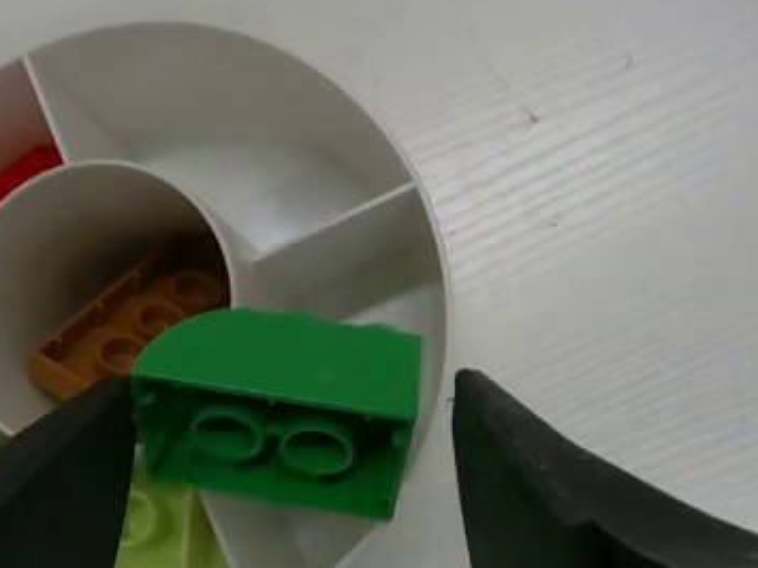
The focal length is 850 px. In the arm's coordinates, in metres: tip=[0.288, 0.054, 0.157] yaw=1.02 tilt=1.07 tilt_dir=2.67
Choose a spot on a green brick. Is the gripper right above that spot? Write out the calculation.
Green brick: at (278, 406)
Going straight down, the gripper lands at: (293, 393)
Error right in the picture: about -0.003 m
Error up in the picture: about -0.002 m
Picture right, in the arm's axes = (cos(yaw), sin(yaw)) = (cos(1.02), sin(1.02)) = (0.523, 0.852)
Picture up, in the arm's axes = (-sin(yaw), cos(yaw)) = (-0.852, 0.523)
Move = error right * picture right + error up * picture up = -0.003 * (0.523, 0.852) + (-0.002) * (-0.852, 0.523) = (0.000, -0.004) m
Target = tip + move = (0.288, 0.054) + (0.000, -0.004) = (0.288, 0.050) m
Distance to move = sqrt(0.000^2 + (-0.004)^2) = 0.004 m
Lined up (within 0.02 m)? 0.004 < 0.02, so yes
